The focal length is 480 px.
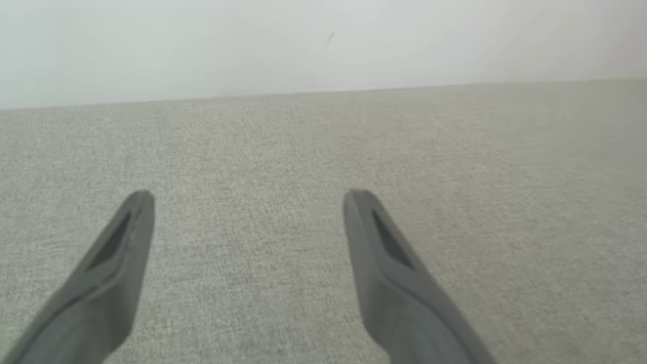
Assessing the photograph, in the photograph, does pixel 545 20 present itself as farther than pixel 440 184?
Yes

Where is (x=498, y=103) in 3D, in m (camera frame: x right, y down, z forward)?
(0.144, -0.065, 0.422)

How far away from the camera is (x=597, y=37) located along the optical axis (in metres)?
0.71

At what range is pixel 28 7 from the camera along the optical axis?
432 mm

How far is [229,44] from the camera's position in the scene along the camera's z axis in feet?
1.74

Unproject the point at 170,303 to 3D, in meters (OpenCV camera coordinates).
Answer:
(-0.061, 0.049, 0.181)

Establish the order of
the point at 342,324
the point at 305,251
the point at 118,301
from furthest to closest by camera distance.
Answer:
the point at 305,251
the point at 342,324
the point at 118,301

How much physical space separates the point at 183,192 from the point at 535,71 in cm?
60.8

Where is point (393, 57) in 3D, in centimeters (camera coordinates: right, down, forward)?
(8.6, -15.6, 61.5)

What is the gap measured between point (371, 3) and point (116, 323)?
1.804 ft

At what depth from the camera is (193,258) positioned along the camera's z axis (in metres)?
0.20

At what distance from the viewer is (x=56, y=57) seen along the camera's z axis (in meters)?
0.47

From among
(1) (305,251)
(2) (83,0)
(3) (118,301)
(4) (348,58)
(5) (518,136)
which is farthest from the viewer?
(4) (348,58)

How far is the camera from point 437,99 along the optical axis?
1.380 feet

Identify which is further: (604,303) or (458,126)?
(458,126)

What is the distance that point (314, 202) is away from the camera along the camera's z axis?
0.25 m

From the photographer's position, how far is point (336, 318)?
18.9 cm

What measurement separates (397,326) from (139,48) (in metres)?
0.49

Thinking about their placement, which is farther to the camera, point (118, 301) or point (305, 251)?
point (305, 251)

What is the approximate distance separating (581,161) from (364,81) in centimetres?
32.6

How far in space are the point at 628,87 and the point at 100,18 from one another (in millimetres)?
541

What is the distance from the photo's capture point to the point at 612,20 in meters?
0.70
